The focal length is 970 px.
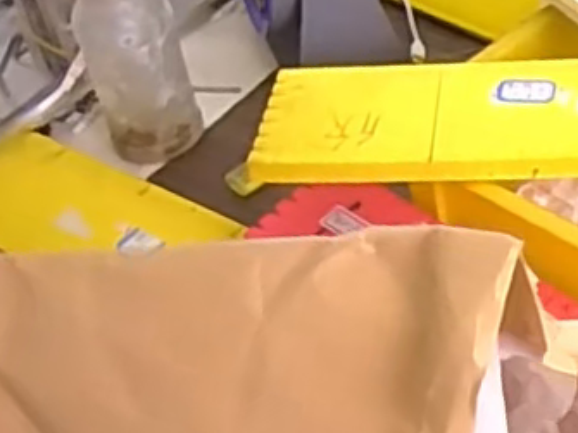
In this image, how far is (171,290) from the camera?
0.817 ft

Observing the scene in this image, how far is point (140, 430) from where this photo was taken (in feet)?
0.846

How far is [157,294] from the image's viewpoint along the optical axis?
0.828 ft

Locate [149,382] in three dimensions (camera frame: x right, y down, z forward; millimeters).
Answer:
(-34, 41, 254)

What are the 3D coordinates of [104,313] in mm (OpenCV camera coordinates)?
(-46, 24, 263)

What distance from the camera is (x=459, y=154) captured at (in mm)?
443

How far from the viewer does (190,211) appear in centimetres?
57.0

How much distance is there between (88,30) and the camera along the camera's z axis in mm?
583

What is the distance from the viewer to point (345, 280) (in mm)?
225

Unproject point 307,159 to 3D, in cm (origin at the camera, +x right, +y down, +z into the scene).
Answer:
(1.0, -2.7, 46.5)

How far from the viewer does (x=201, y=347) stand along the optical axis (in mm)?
243

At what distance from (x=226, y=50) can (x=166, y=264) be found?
47.4 cm

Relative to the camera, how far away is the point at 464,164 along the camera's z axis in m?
0.440
